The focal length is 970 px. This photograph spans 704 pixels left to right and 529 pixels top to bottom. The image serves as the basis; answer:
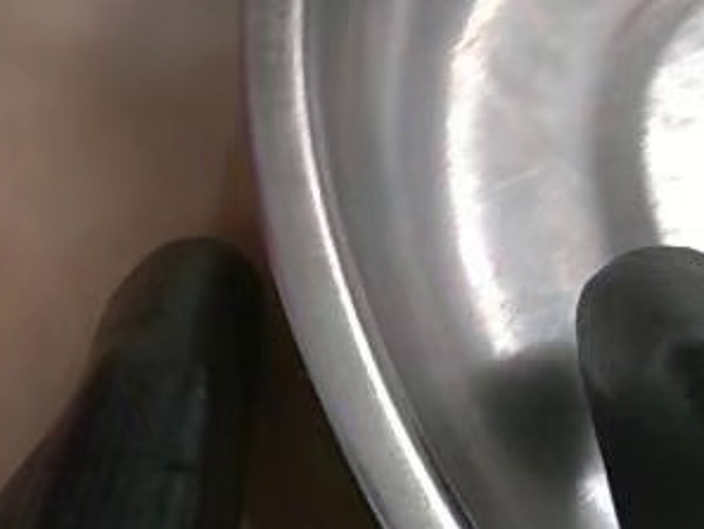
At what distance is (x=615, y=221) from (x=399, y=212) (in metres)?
0.029

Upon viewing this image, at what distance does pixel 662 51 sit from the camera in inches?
5.34

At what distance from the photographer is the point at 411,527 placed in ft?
0.238

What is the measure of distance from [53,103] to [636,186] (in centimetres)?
7.4

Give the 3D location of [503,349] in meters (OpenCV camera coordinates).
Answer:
(0.018, 0.010, 0.112)

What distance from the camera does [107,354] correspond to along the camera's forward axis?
0.268 feet

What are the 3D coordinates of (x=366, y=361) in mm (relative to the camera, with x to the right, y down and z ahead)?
(1, 7, 73)

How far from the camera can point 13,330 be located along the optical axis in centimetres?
10.4

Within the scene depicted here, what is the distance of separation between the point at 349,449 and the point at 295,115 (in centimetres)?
2.8

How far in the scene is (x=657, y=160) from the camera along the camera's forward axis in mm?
128

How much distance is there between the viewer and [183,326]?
0.087m

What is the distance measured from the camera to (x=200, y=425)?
7.3 cm

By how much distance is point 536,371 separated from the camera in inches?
4.40

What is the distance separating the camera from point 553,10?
133 mm

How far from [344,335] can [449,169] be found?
0.052 m

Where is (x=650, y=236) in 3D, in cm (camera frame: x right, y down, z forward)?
(3.8, -0.4, 12.3)

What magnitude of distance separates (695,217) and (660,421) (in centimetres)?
5.6
